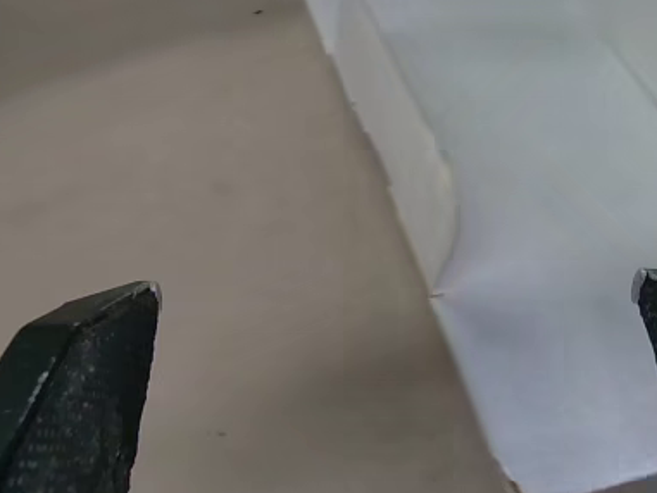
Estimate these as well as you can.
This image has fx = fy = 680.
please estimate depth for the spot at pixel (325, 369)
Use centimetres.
14.4 centimetres

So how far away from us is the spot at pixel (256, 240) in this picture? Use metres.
0.165 metres

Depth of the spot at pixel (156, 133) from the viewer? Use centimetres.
19.0 centimetres

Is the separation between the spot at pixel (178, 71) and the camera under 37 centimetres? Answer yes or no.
Yes

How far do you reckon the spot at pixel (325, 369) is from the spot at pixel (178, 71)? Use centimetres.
10.7 centimetres

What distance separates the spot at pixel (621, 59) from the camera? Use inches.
7.1 inches

